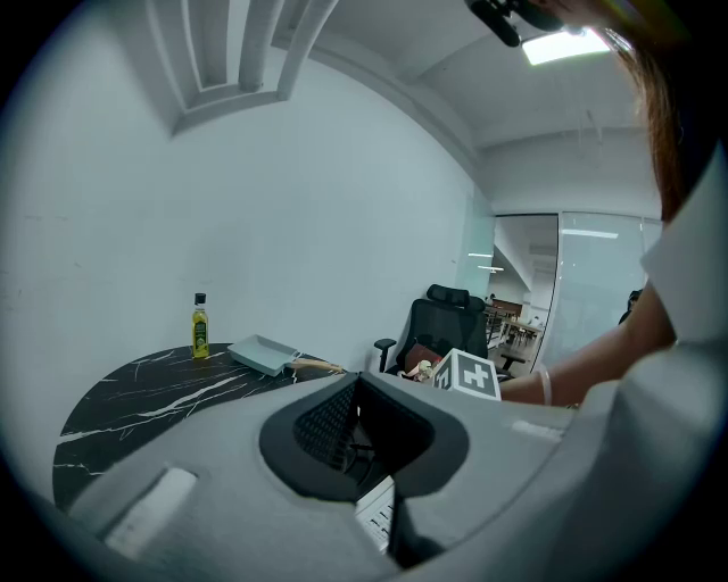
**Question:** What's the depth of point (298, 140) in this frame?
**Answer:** It's about 76.1 cm away.

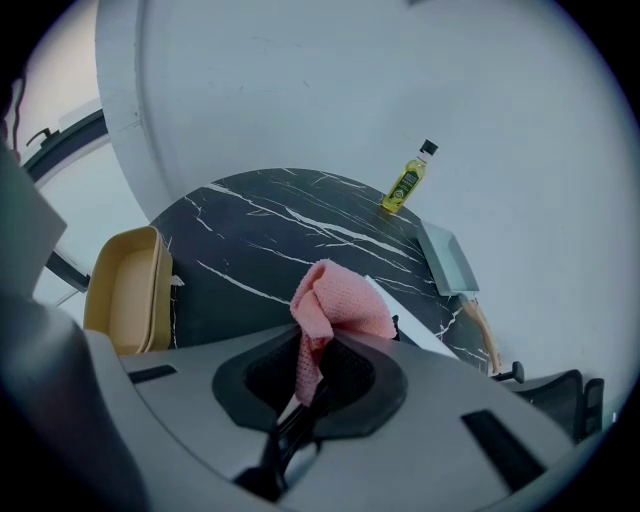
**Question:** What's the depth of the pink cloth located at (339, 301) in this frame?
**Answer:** It's about 9.7 cm away.

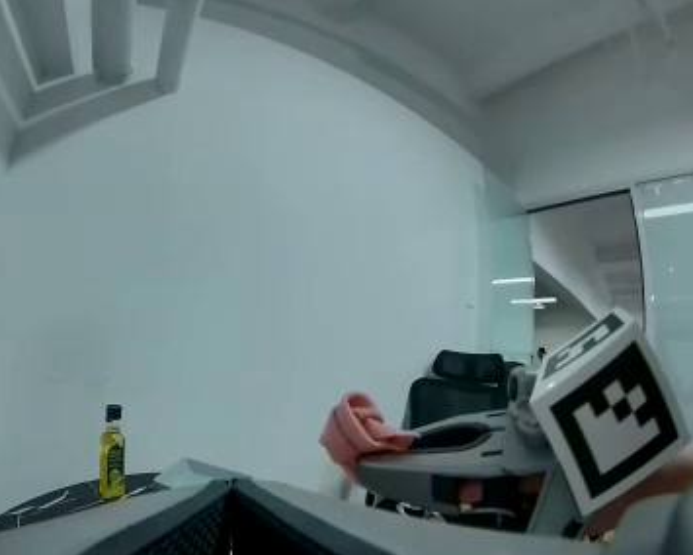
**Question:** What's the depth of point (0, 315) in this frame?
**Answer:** It's about 46.8 cm away.

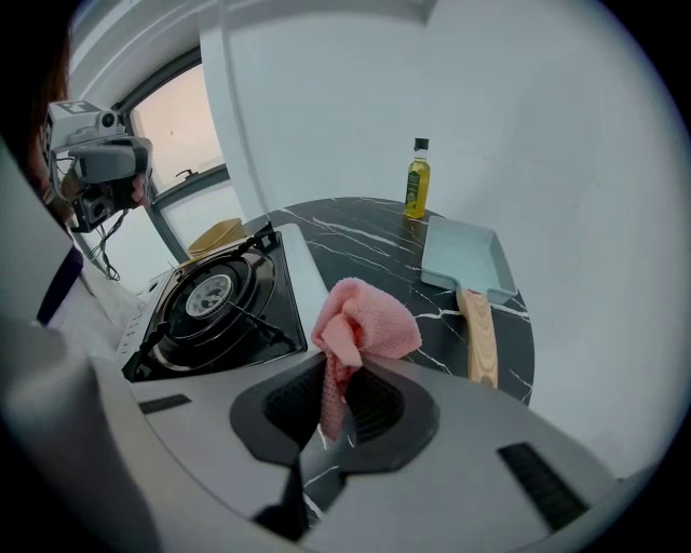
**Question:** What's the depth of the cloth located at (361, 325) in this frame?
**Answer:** It's about 10.4 cm away.

